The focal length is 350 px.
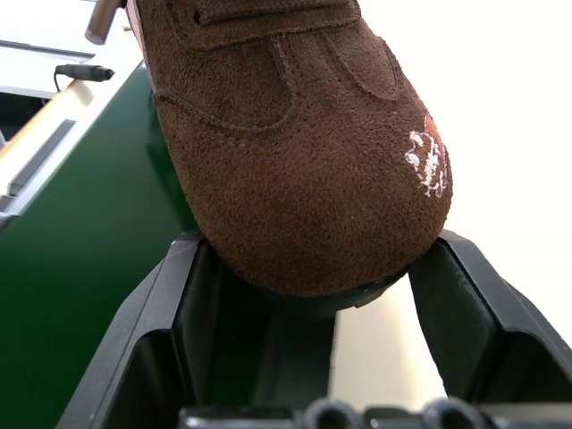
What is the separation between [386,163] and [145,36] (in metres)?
0.065

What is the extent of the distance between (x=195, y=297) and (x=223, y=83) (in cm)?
4.7

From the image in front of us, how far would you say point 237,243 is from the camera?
0.075 metres

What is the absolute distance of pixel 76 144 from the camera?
12.2 centimetres

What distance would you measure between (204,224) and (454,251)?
0.183ft

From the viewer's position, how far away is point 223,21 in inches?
3.10

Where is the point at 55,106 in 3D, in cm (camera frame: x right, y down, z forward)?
(-16.2, -7.8, 24.7)

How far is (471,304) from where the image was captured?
2.63 inches

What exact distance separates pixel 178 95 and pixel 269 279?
0.153 ft

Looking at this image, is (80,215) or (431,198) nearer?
(431,198)

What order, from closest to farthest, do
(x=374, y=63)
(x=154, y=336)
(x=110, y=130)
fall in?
(x=154, y=336) → (x=374, y=63) → (x=110, y=130)

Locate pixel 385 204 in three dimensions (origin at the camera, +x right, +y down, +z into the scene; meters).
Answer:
(0.021, -0.002, 0.073)

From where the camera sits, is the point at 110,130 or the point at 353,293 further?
the point at 110,130

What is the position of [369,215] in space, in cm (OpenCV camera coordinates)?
(1.7, 0.0, 7.2)

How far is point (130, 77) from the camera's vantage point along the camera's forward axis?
0.147 meters

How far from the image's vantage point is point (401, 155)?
0.076 m

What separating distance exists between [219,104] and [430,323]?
0.070 meters

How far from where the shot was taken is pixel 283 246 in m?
0.073

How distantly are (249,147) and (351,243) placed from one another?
0.096 ft

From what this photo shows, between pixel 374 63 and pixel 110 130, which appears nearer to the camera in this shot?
pixel 374 63

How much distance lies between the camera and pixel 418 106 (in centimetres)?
8.4

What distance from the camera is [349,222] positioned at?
7.2 centimetres

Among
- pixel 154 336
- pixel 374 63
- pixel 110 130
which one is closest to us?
pixel 154 336
